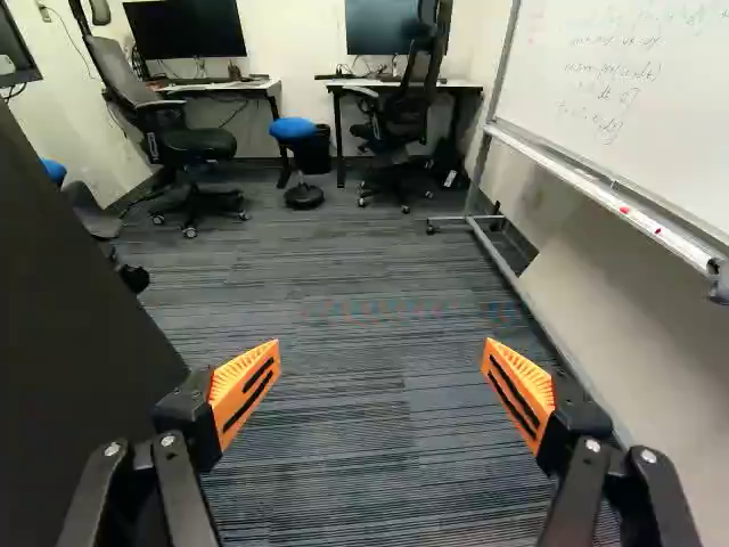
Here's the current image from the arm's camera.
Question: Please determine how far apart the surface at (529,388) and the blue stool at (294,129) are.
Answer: 2.13 meters.

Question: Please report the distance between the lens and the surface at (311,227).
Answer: 2.01 meters.

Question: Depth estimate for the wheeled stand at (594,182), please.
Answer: 0.86 meters.

